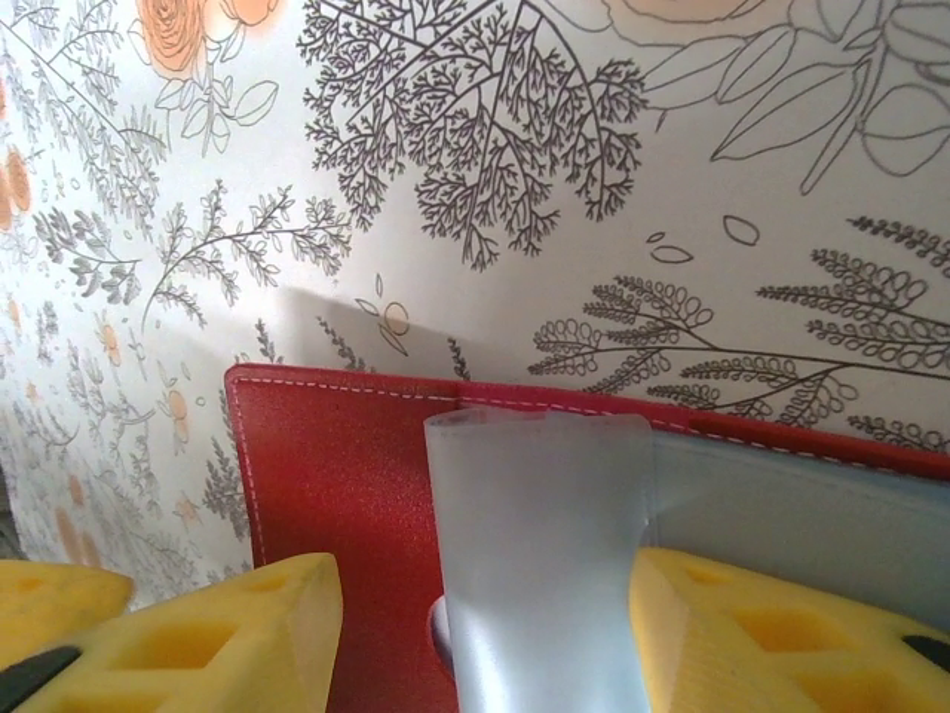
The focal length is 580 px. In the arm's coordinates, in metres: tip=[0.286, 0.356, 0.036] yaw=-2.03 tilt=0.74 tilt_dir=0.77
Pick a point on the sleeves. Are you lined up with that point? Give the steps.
Sleeves: at (542, 550)
Spot straight below the gripper: (514, 557)
Gap right in the image: about 0.004 m
Gap up in the image: about 0.002 m
Image right, in the arm's axes = (cos(yaw), sin(yaw)) = (cos(-2.03), sin(-2.03)) = (-0.443, -0.896)
Image up, in the arm's axes = (-sin(yaw), cos(yaw)) = (0.896, -0.443)
Move = gap right * image right + gap up * image up = 0.004 * (-0.443, -0.896) + 0.002 * (0.896, -0.443) = (0.000, -0.004) m
New position = tip + move = (0.286, 0.356) + (0.000, -0.004) = (0.286, 0.352) m
Distance to move = sqrt(0.000^2 + (-0.004)^2) = 0.004 m
Lined up (within 0.02 m)? 0.004 < 0.02, so yes
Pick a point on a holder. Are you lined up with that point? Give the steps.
Holder: at (334, 476)
Spot straight below the gripper: (514, 557)
Gap right in the image: about -0.053 m
Gap up in the image: about -0.001 m
Image right, in the arm's axes = (cos(yaw), sin(yaw)) = (cos(-2.03), sin(-2.03)) = (-0.443, -0.896)
Image up, in the arm's axes = (-sin(yaw), cos(yaw)) = (0.896, -0.443)
Move = gap right * image right + gap up * image up = -0.053 * (-0.443, -0.896) + (-0.001) * (0.896, -0.443) = (0.023, 0.048) m
New position = tip + move = (0.286, 0.356) + (0.023, 0.048) = (0.309, 0.404) m
Distance to move = sqrt(0.023^2 + 0.048^2) = 0.053 m
Lined up (within 0.02 m)? 0.053 >= 0.02, so no
